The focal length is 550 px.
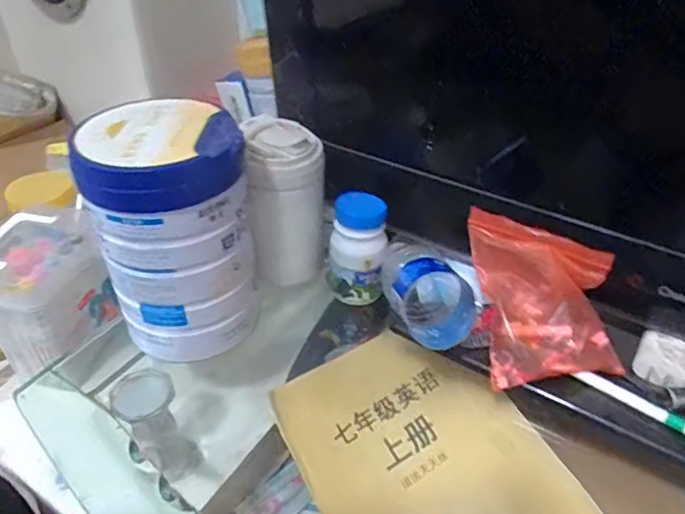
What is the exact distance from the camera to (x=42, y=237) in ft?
1.787

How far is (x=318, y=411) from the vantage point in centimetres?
53.5

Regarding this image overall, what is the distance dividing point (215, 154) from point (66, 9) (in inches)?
19.86

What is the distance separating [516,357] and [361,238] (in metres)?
0.172

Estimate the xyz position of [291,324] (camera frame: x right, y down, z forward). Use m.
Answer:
(-0.065, 0.085, 0.691)

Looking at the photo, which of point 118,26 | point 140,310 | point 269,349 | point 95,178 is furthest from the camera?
point 118,26

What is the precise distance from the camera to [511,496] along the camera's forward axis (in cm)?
49.1

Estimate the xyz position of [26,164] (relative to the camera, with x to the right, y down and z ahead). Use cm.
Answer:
(-45.2, -13.3, 78.2)

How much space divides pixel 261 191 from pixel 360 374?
0.702 ft

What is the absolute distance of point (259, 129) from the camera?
1.676ft

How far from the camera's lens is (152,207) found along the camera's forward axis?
0.386 meters

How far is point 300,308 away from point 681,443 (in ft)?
1.433

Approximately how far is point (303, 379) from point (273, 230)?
15.2cm

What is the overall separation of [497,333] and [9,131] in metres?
0.715

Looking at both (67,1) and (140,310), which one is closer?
(140,310)

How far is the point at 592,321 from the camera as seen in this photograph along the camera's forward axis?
0.459 metres

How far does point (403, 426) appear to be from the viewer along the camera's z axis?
542 mm

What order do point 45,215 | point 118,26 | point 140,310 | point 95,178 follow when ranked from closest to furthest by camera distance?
point 95,178 → point 140,310 → point 45,215 → point 118,26

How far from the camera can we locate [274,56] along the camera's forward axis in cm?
52.8

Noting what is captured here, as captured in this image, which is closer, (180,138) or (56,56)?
(180,138)

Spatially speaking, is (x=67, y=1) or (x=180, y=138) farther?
(x=67, y=1)

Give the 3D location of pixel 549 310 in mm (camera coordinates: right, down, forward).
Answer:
(174, 45, 458)

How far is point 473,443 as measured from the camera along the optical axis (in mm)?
518
